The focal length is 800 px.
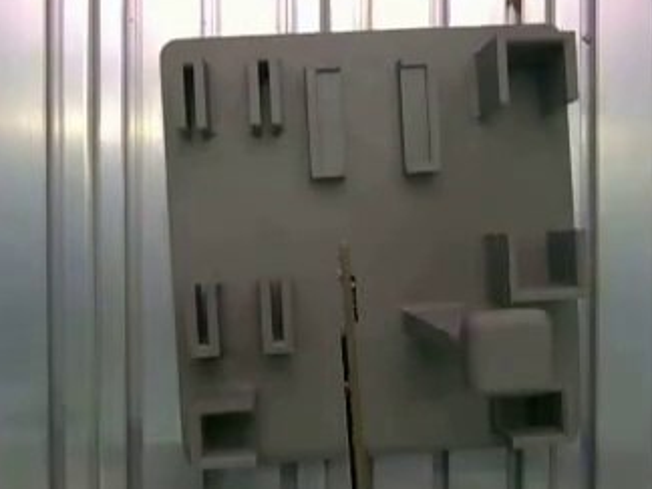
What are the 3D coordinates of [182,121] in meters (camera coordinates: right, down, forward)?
(-0.069, -0.059, 0.385)

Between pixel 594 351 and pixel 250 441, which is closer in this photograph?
pixel 250 441

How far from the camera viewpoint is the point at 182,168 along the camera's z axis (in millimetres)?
403

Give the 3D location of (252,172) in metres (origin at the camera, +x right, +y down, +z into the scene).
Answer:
(-0.037, -0.037, 0.404)

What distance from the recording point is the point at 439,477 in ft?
1.363

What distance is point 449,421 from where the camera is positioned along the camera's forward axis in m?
0.410

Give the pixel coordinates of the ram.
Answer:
(357, 363)

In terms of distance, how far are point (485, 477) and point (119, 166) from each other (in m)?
0.251

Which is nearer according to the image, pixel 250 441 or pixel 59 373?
pixel 250 441

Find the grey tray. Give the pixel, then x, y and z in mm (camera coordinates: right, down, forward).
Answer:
[278,226], at (-24, -9, 404)

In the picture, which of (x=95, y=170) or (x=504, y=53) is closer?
(x=504, y=53)

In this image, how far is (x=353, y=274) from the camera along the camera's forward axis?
15.86 inches

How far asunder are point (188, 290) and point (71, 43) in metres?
0.143

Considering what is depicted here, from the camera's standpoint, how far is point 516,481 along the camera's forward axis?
418 millimetres

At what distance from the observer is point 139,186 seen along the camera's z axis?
16.12 inches

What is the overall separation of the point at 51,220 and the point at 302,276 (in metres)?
0.132

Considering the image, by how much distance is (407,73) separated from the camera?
40.0cm

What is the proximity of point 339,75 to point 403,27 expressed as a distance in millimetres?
48

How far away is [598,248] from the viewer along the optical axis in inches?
16.57
